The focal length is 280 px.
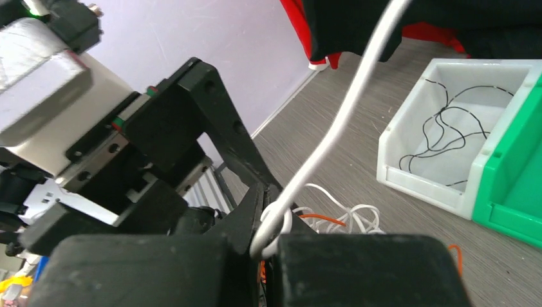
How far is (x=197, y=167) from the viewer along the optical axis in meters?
0.212

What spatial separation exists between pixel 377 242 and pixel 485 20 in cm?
46.6

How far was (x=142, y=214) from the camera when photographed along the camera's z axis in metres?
0.170

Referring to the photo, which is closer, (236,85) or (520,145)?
(520,145)

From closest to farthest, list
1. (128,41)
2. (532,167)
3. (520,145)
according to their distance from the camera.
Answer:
(520,145), (532,167), (128,41)

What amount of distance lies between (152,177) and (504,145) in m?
0.322

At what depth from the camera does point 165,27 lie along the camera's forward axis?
57.4cm

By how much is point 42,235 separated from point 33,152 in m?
0.036

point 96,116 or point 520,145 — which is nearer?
point 96,116

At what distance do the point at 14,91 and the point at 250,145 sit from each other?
0.385 ft

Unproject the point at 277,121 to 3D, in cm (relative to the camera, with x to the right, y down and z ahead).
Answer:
(1.6, -7.5, 66.7)

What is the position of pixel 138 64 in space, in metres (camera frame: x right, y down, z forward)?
(-0.283, -0.190, 0.587)

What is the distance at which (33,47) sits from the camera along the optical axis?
9.3cm

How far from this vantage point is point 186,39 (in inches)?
23.66

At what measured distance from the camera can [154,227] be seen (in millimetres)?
177

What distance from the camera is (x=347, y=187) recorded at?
0.450m

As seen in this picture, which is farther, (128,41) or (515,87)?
(128,41)

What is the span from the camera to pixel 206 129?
0.179m

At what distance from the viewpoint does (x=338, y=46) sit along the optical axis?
43.8 centimetres

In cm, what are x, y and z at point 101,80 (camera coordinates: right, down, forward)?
(-7.9, -3.4, 12.9)

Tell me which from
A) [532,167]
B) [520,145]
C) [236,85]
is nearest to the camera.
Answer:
[520,145]

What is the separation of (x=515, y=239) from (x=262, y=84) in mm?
583

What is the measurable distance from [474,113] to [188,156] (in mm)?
396
